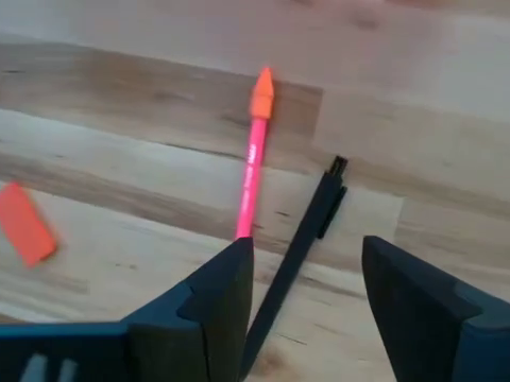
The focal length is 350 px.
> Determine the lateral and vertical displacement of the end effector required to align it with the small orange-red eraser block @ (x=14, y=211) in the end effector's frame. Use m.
Move the gripper 0.177 m to the left and 0.030 m down.
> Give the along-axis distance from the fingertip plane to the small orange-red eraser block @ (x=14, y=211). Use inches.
3.9 in ahead.
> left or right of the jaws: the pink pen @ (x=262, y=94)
Going by the photo, left.
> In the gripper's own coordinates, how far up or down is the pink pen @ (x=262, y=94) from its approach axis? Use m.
The up/down move of the end effector in its own frame that lines it up with the pink pen @ (x=262, y=94) is 0.041 m up.
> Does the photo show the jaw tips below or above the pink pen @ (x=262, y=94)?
In the photo, the jaw tips are below the pink pen @ (x=262, y=94).
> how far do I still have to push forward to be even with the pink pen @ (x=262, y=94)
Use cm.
About 8.4 cm, forward only.
